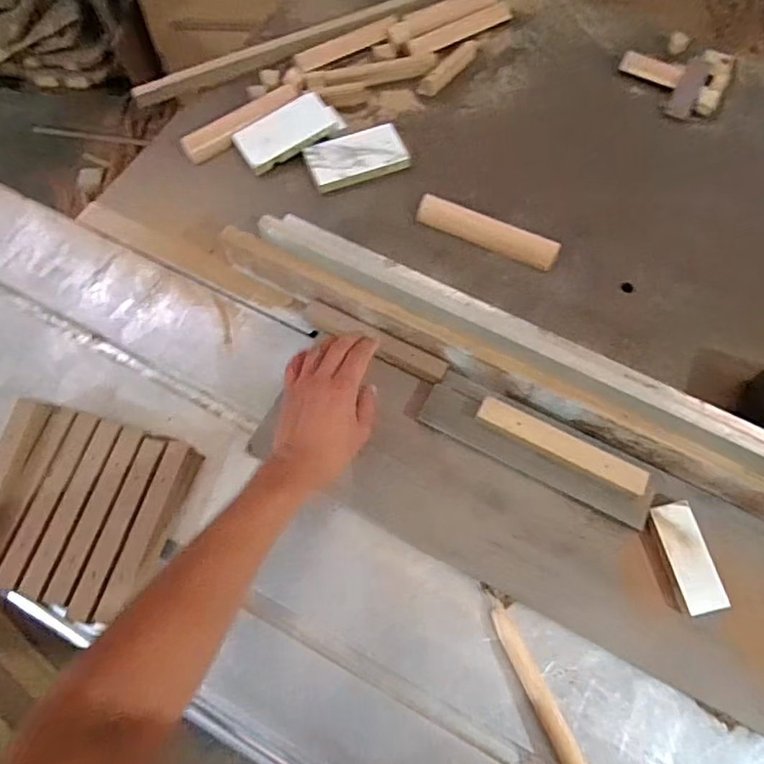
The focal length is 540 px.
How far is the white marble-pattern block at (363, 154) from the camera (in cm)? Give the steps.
Edges: (309, 173), (404, 142)
True span ≈ 13.4 cm
Apparent span = √((404 − 309)² + (173 − 142)²) = 100 px
Depth = focal length × true span ÷ apparent span = 540 × 13.4 ÷ 100 = 72.4 cm
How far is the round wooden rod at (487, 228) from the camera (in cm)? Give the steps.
Edges: (418, 206), (557, 259)
True span ≈ 18.7 cm
Apparent span = √((557 − 418)² + (259 − 206)²) = 149 px
Depth = focal length × true span ÷ apparent span = 540 × 18.7 ÷ 149 = 67.8 cm
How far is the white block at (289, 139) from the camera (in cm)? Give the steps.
Edges: (243, 159), (332, 108)
True span ≈ 13.9 cm
Apparent span = √((332 − 243)² + (159 − 108)²) = 103 px
Depth = focal length × true span ÷ apparent span = 540 × 13.9 ÷ 103 = 72.9 cm
